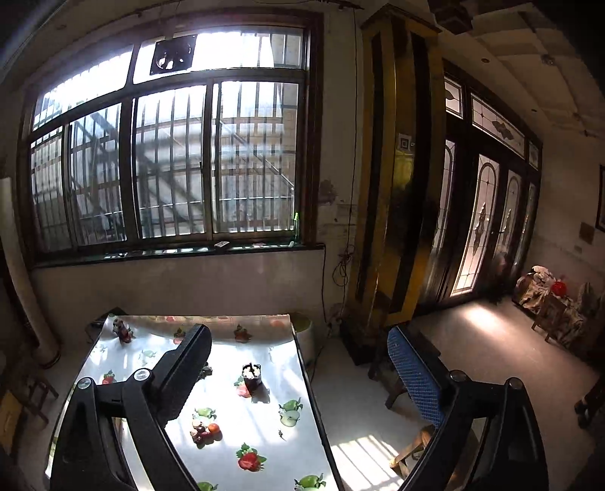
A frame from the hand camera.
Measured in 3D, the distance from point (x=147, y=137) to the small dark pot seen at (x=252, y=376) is 1.5 m.
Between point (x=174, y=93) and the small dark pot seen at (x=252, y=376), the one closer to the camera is the small dark pot seen at (x=252, y=376).
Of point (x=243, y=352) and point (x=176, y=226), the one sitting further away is point (x=176, y=226).
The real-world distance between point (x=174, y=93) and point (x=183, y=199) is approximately 0.7 m.
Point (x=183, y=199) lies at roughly 1.4 m from the camera.
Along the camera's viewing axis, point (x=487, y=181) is 1.8 m out.
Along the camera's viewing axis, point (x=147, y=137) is 1.1 m out.
